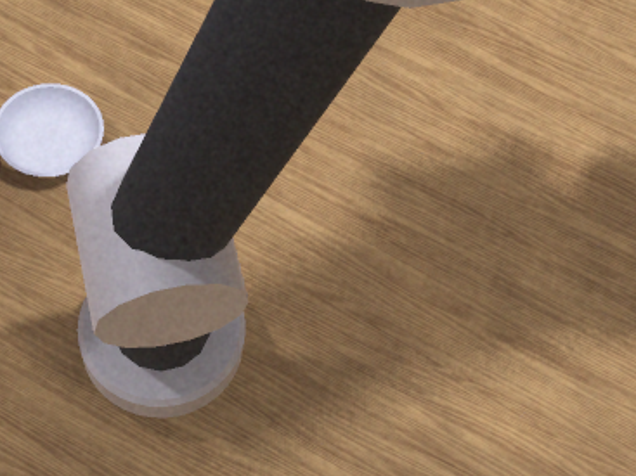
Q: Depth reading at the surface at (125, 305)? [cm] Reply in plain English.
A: Around 57.9cm.
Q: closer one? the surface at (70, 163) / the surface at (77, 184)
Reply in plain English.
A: The surface at (77, 184) sits closer.
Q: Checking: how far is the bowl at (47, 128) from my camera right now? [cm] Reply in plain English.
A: 84.5cm or so.
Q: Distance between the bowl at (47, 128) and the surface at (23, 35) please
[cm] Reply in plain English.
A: Looks like 9.5cm.
